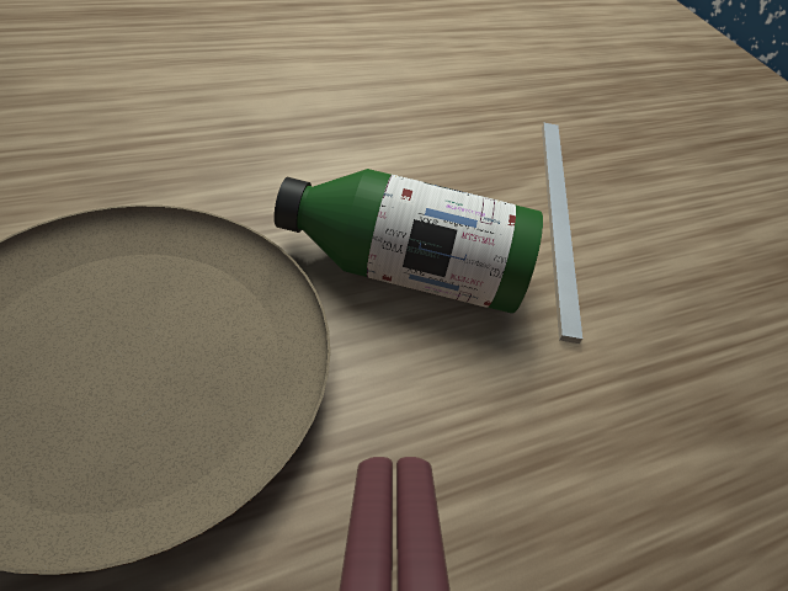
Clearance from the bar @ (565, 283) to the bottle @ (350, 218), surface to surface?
0.028 m.
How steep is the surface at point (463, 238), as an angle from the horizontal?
38°.
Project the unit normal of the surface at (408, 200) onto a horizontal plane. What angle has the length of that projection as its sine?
11°.
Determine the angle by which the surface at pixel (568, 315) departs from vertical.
90°.
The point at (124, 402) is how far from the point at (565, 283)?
0.257 m.
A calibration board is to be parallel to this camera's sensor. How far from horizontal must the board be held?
40°.
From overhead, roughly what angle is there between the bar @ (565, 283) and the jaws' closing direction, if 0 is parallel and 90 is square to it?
83°.
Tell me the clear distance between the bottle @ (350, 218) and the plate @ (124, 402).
0.008 m.
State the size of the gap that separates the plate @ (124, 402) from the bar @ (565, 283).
0.136 m.
